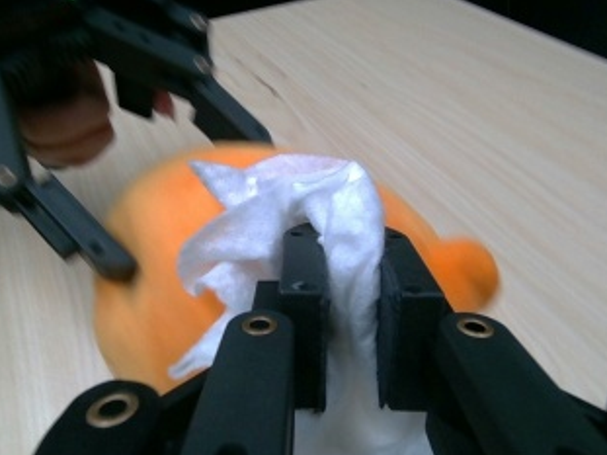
- Euclidean the white wipe seen at (297, 221)–the spot at (241, 336): 4.3 cm.
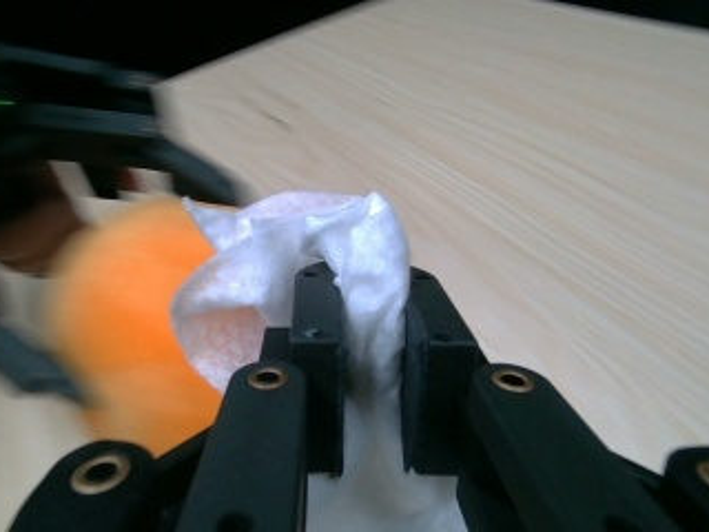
- Euclidean the toy seen at (120, 322)–the spot at (528, 338): 17.9 cm.
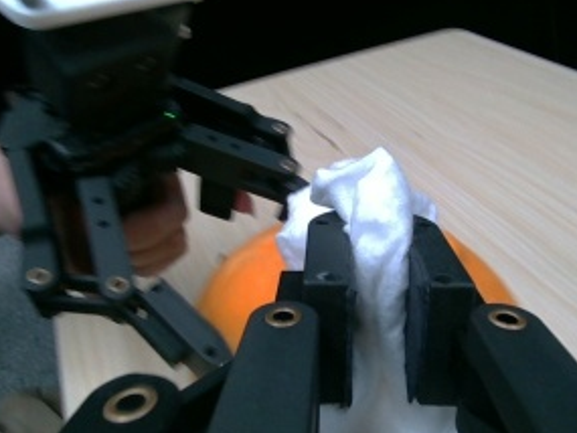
- Euclidean the bunched-up white wipe seen at (367, 223)–the spot at (152, 168): 12.3 cm.
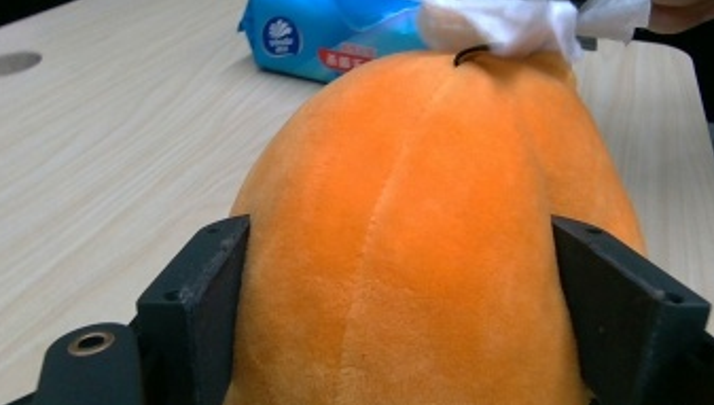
- Euclidean the spot at (443, 333)–the short dark stem seen at (462, 54): 6.3 cm.
